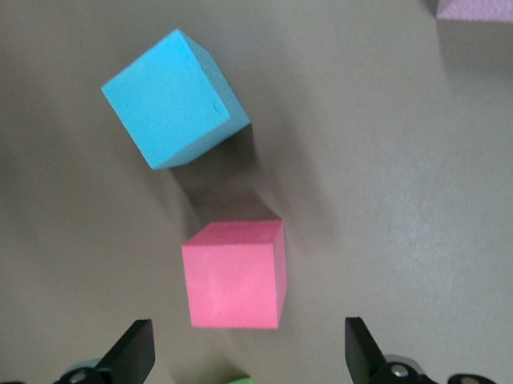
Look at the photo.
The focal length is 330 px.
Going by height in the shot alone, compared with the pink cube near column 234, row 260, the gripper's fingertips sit lower.
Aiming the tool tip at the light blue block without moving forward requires 1.8 inches to the left and 4.6 inches up.
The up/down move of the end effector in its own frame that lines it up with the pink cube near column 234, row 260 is 0.7 inches up.
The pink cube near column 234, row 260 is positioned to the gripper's left.
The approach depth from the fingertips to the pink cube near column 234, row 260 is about 1.7 inches.
